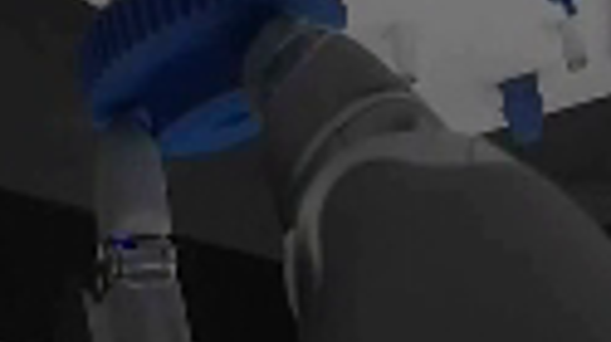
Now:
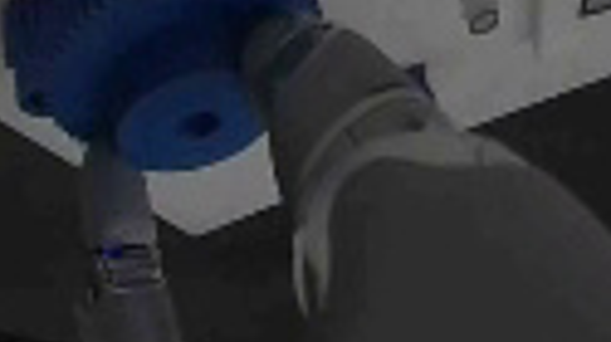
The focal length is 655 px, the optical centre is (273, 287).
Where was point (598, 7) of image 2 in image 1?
out of view
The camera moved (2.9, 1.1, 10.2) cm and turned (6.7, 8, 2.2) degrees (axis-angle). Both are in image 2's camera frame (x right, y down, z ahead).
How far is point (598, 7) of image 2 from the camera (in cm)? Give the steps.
Same point in image 1: out of view, so can't triangulate
Depth ≈ 18.6 cm
